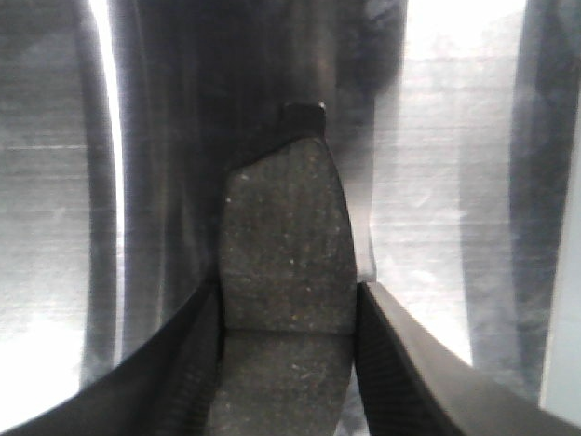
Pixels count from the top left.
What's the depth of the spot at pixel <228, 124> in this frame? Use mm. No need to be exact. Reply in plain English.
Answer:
Maybe 119 millimeters.
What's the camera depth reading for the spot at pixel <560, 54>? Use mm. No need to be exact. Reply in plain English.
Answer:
Its depth is about 114 millimeters.
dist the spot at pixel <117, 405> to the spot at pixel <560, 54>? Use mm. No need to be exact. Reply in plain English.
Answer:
roughly 123 millimeters
